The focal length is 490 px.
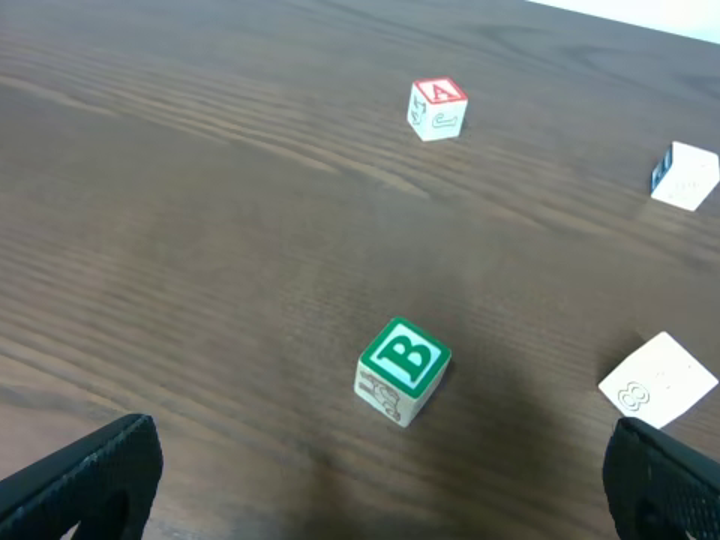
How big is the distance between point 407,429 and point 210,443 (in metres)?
0.084

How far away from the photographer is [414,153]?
0.337 metres

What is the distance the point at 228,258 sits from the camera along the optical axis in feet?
0.874

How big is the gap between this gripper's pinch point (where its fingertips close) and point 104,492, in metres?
0.047

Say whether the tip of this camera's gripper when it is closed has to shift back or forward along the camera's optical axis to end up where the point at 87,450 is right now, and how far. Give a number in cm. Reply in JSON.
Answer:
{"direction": "back", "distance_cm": 1.8}

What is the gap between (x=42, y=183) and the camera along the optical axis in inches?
11.43

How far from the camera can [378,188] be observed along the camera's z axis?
312 millimetres

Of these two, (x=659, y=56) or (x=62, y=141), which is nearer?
(x=62, y=141)

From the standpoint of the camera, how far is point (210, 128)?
336mm

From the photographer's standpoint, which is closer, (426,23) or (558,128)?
(558,128)

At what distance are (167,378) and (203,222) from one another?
96mm

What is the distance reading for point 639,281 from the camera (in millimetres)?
280

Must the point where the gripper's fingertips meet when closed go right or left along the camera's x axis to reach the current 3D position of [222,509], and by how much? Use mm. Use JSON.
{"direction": "left", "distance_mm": 56}

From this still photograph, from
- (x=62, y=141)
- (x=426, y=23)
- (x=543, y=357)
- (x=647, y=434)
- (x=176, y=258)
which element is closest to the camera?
(x=647, y=434)

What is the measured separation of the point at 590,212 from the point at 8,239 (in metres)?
0.342

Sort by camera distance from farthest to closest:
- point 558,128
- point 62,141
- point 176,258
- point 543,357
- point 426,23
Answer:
1. point 426,23
2. point 558,128
3. point 62,141
4. point 176,258
5. point 543,357

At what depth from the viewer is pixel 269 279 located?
10.23 inches

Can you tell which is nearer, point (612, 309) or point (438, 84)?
point (612, 309)

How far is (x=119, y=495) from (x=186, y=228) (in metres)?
0.211

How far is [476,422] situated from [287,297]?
0.111m

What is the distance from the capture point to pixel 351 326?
24.6 cm

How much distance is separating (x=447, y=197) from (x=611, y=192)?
118 millimetres

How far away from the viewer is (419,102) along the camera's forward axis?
337 mm

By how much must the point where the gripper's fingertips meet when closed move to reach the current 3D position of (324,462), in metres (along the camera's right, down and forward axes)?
(-0.018, 0.047, 0.109)

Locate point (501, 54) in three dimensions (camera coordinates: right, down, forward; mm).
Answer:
(129, -196, 436)

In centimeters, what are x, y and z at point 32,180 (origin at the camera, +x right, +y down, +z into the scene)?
(-19.2, -5.2, 29.1)

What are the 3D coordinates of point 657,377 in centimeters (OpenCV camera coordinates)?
(13.0, 4.7, 20.7)
